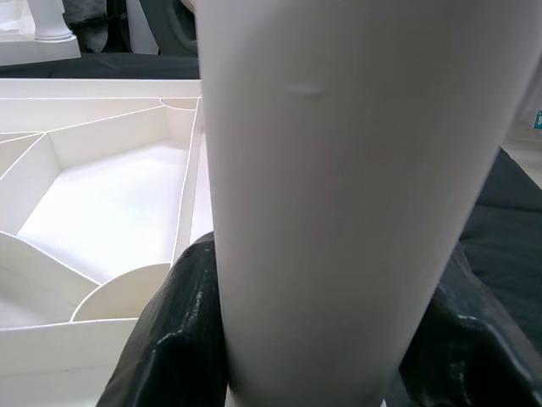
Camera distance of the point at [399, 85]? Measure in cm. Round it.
Around 5 centimeters.
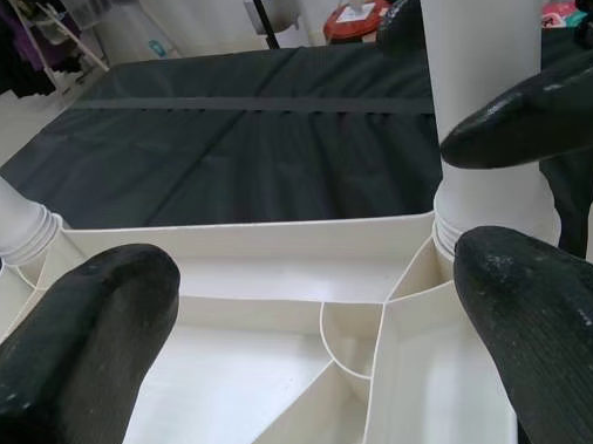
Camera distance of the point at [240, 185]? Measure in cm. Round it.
Around 38 centimeters.
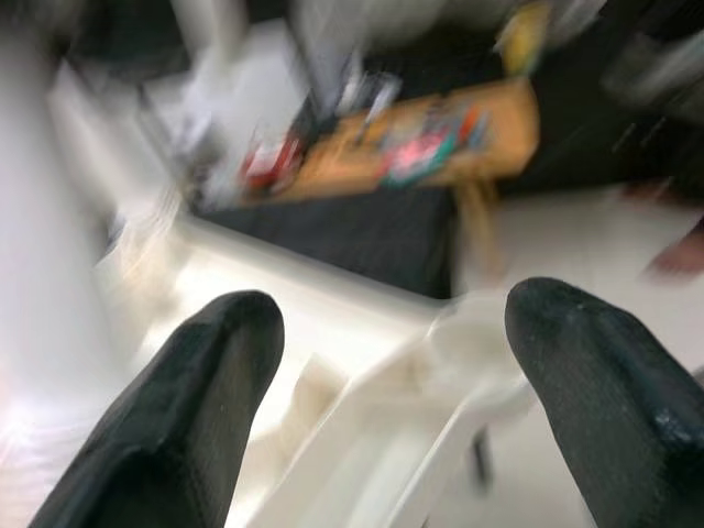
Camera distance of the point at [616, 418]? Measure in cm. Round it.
Around 7 centimeters.
